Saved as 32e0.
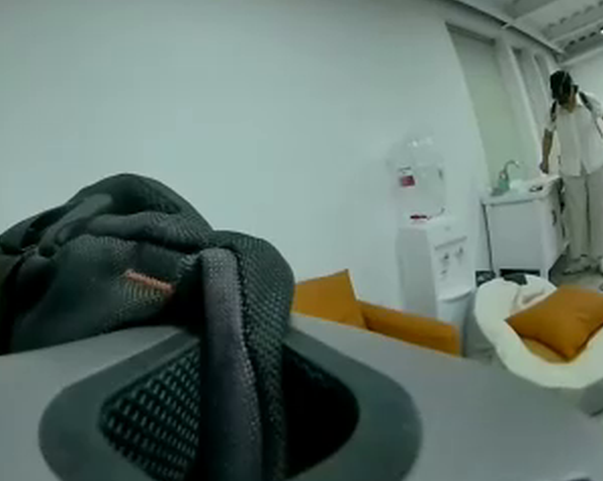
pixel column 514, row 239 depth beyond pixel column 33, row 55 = 5.1 ft.
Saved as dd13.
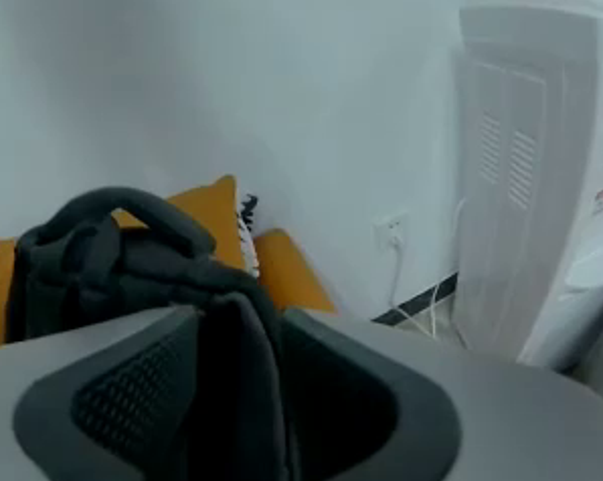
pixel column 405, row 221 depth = 2.3 ft.
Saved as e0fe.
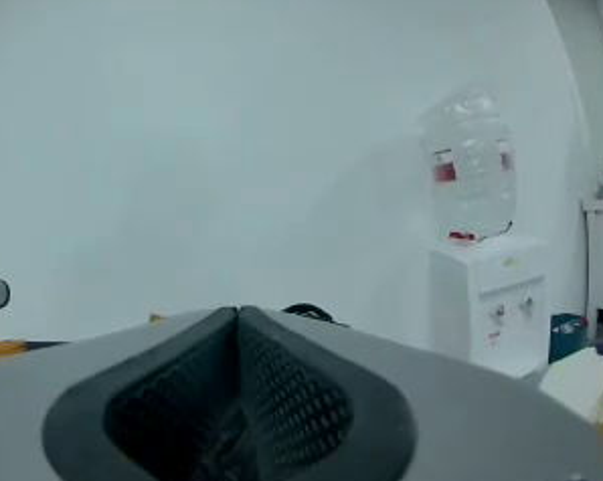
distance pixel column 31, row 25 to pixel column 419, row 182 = 5.7 ft.
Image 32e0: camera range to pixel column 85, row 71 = 3.3 ft.
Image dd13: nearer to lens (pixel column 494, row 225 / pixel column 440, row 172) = Pixel column 494, row 225.
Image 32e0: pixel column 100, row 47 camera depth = 3.4 ft.
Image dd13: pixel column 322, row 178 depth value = 1.9 ft.
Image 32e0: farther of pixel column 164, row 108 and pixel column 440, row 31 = Pixel column 440, row 31.
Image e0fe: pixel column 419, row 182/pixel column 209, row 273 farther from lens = Pixel column 419, row 182.
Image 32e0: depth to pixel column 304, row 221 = 5.3 ft.
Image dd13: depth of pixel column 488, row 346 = 2.3 ft.
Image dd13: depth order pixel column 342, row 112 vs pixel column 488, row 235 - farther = Pixel column 488, row 235.
